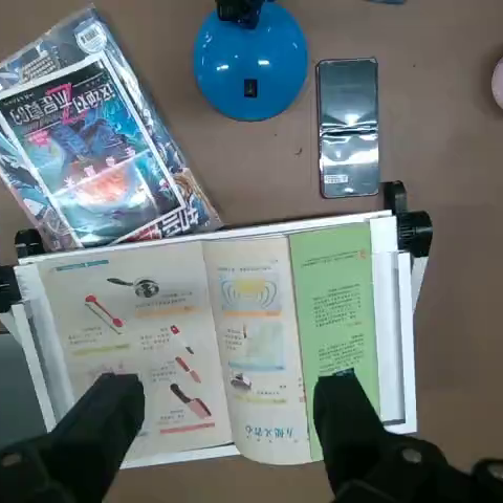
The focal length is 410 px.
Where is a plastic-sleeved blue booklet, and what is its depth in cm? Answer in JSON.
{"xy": [62, 119], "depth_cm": 47.5}
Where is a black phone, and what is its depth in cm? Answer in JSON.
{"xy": [347, 81], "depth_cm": 49.6}
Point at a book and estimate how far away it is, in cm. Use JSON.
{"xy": [227, 327], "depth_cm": 41.2}
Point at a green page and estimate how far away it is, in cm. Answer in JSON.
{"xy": [330, 257], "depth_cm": 39.4}
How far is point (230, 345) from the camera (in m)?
0.417
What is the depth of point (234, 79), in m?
0.491
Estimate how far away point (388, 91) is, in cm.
50.5
